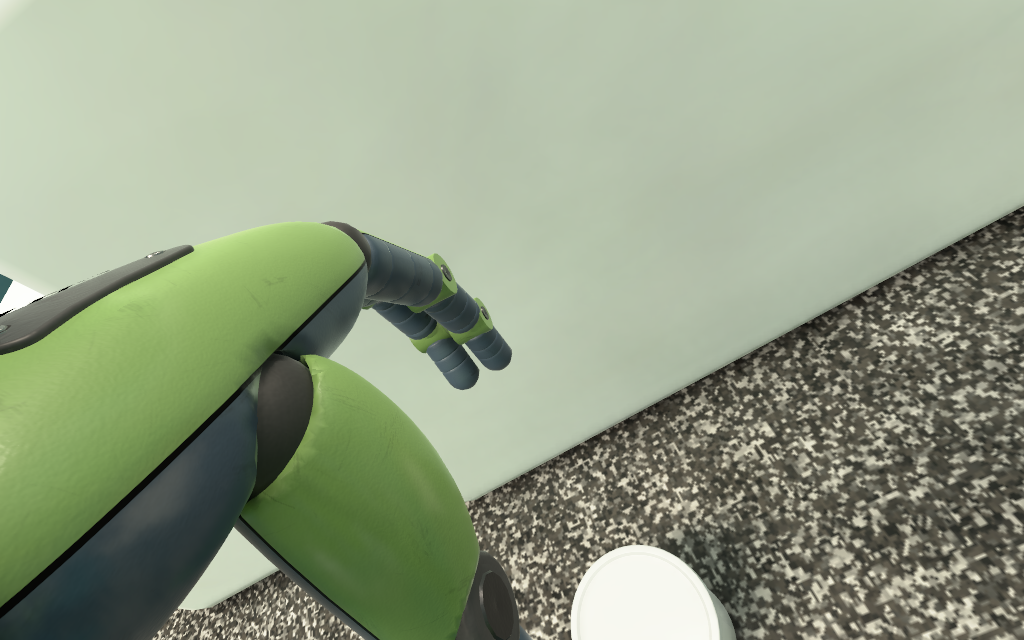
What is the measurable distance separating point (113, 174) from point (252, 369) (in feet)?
0.798

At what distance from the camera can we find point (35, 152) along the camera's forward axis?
0.766 feet

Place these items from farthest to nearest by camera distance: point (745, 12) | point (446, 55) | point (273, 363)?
1. point (745, 12)
2. point (446, 55)
3. point (273, 363)

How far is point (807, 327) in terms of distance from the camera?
52.1cm

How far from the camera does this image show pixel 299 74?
9.46 inches

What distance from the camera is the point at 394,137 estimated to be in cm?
27.2

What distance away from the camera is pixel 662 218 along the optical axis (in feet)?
1.187

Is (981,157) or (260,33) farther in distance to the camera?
(981,157)

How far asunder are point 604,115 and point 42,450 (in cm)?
29.2

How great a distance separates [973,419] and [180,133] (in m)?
0.568

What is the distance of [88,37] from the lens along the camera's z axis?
211 millimetres

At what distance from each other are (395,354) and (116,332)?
12.82 inches

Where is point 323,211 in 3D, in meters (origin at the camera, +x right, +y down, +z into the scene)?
(-0.103, -0.059, 0.290)

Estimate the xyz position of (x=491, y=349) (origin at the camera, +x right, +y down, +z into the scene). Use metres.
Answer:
(-0.008, 0.012, 0.215)

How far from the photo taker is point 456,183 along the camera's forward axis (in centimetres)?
30.0

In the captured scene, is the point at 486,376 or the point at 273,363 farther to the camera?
the point at 486,376

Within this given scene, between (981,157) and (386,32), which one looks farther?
(981,157)

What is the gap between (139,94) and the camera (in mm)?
229

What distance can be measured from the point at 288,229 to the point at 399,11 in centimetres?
17.4

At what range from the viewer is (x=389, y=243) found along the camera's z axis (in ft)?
0.487

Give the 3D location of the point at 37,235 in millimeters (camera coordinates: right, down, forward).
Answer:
(-230, -41, 259)

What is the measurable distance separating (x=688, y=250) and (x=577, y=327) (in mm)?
100

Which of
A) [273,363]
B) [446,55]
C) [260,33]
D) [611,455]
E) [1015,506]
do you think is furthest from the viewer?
[611,455]
